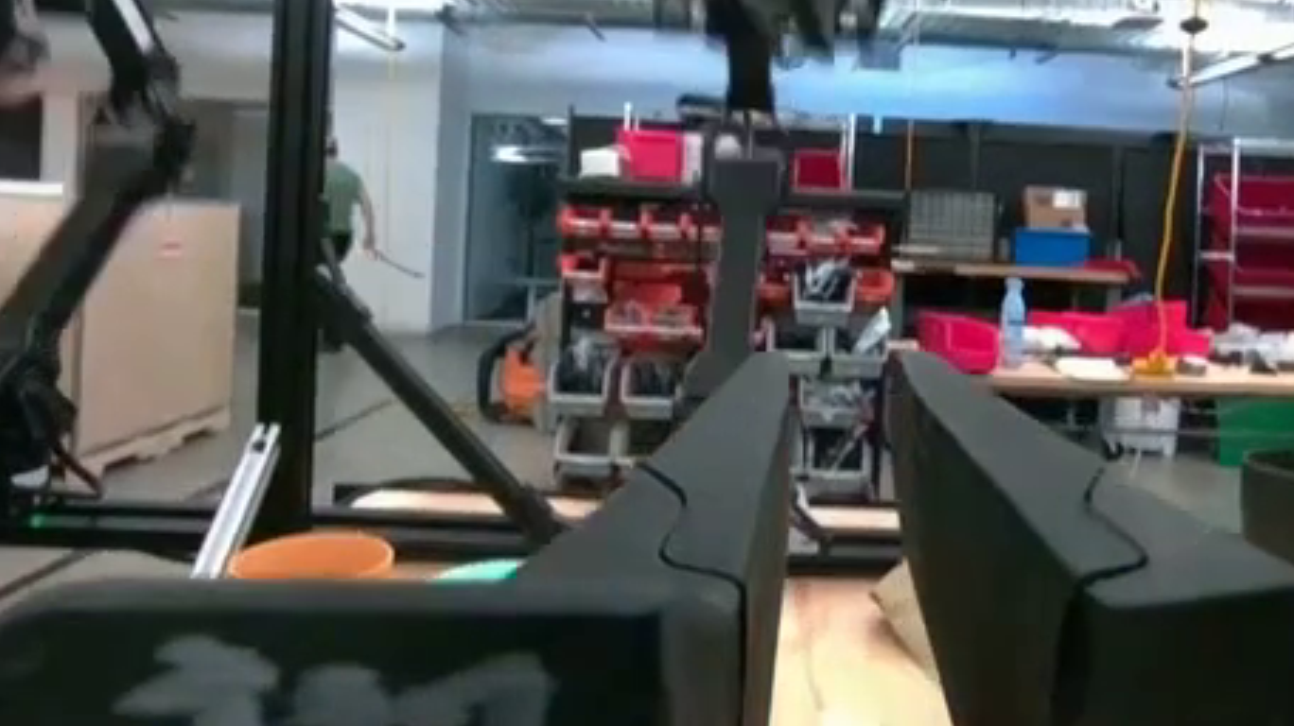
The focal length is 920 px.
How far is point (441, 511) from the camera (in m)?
0.815
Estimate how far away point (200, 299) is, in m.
4.090
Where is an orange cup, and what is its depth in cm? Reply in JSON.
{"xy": [319, 554], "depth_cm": 49.5}
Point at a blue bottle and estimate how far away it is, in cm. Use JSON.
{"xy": [1011, 299], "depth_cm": 248.9}
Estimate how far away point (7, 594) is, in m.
2.589
